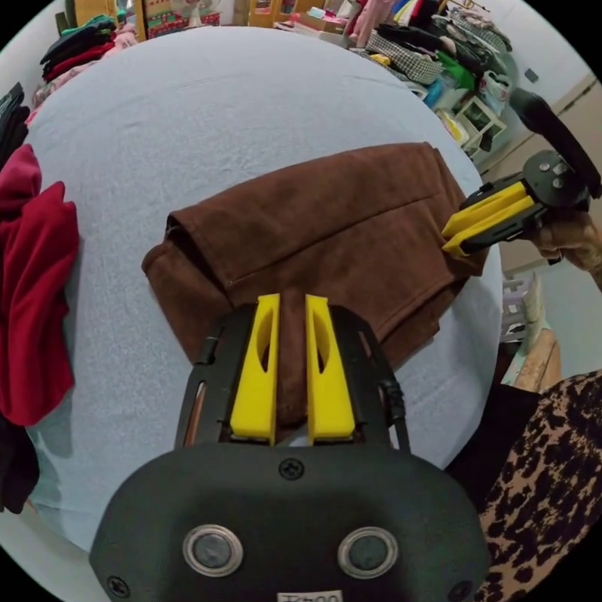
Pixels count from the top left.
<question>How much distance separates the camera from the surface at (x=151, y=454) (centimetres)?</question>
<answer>17.8 cm</answer>
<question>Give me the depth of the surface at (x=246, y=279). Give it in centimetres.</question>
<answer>21.9 cm</answer>
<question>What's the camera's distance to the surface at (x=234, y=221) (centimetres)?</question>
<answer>21.6 cm</answer>
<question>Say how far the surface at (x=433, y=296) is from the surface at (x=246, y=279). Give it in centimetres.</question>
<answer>27.2 cm</answer>
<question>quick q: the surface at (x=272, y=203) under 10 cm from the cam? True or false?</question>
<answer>false</answer>
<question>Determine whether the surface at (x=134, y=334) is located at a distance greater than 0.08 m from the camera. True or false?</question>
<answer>true</answer>
